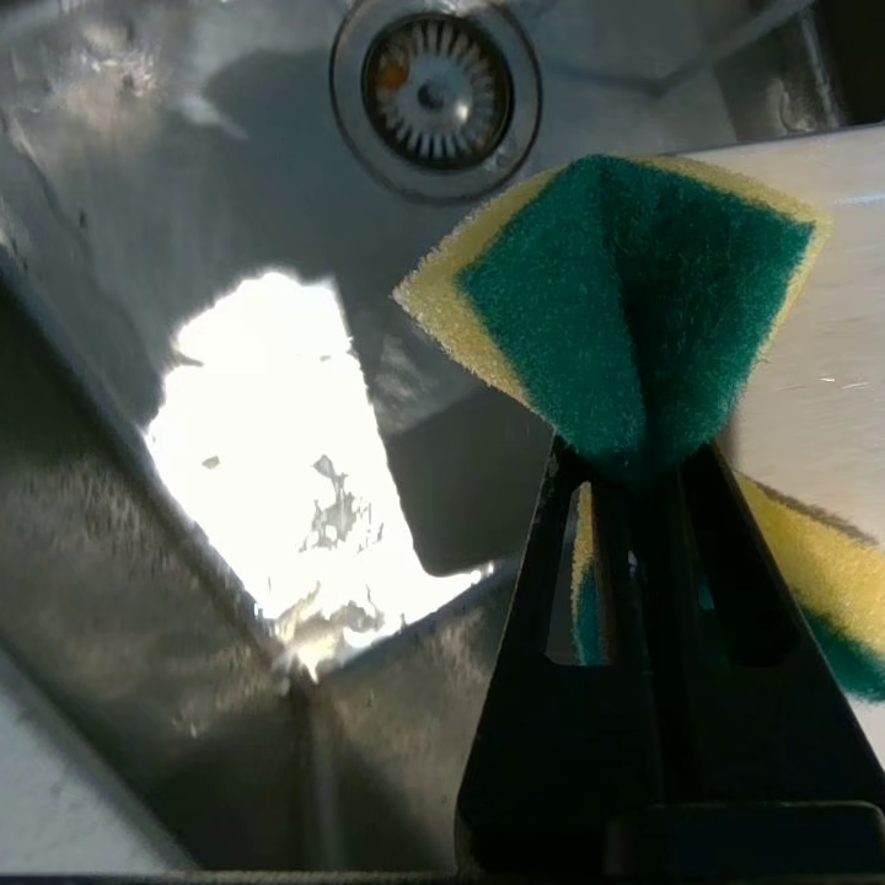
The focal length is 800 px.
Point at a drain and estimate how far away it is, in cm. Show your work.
Pixel: (436, 96)
Edge pixels: (333, 100), (540, 100)
Size in the image = 540 - 333 = 207 px
Actual size ≈ 11.8 cm
Depth = focal length * actual size / size in the image = 800 * 11.8 / 207 = 45.6 cm
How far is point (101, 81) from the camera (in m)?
0.39
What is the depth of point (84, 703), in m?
0.25
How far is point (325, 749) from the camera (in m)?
0.43
